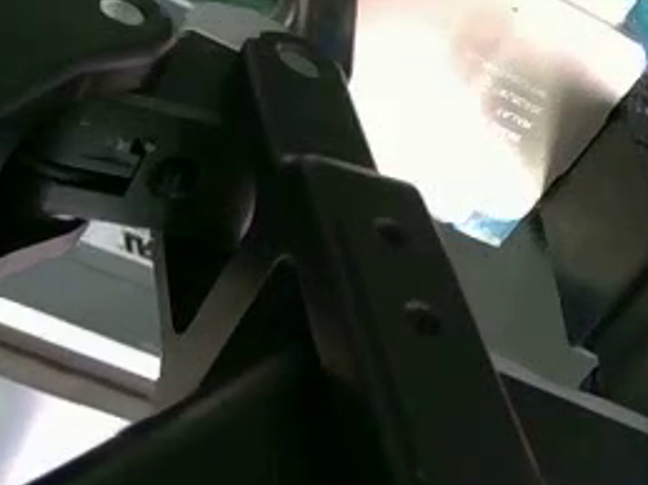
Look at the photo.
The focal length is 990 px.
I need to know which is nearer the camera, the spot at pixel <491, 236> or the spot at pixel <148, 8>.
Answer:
spot at pixel <148, 8>
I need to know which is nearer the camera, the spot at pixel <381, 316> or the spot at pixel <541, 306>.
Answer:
spot at pixel <381, 316>
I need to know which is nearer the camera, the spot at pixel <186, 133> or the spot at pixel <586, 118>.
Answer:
spot at pixel <186, 133>
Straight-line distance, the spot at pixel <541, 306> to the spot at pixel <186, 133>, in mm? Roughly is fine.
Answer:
197
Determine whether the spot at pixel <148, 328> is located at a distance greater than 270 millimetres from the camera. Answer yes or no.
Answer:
no
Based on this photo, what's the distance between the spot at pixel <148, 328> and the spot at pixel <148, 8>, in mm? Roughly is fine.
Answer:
100
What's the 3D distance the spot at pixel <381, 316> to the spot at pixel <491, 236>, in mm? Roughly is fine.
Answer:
91
